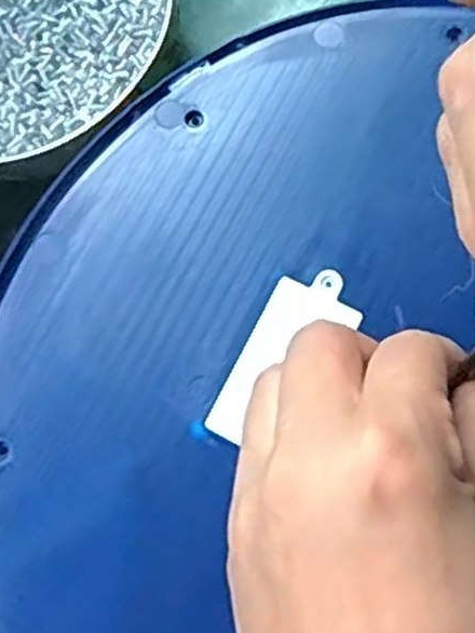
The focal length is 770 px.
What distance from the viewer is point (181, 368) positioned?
286mm

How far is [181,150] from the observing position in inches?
11.78

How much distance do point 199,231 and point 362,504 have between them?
5.85 inches

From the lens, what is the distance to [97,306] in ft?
0.97

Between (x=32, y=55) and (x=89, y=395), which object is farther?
(x=32, y=55)

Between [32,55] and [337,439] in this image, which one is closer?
[337,439]

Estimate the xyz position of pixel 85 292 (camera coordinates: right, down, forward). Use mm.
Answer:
(-56, -10, 296)

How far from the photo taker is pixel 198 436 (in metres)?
0.28

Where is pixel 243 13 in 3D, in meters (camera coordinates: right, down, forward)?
(0.002, -0.156, 0.383)

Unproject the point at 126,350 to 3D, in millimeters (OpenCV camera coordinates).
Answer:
(-39, 11, 291)

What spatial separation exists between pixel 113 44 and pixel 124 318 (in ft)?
0.40

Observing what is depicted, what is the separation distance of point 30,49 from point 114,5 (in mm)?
40

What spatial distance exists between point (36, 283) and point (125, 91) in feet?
0.30

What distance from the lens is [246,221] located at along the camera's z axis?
0.952 feet

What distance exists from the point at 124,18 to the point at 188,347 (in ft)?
0.48

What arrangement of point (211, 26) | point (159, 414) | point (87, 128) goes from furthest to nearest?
1. point (211, 26)
2. point (87, 128)
3. point (159, 414)

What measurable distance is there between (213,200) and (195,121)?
3.4 centimetres

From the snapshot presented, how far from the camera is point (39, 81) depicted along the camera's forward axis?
329 millimetres

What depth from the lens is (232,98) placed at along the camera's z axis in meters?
0.30

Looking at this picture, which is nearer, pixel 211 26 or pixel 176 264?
pixel 176 264

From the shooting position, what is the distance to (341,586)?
0.17m

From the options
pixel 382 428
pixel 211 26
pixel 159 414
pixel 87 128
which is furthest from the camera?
pixel 211 26

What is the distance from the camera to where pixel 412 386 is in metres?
0.19
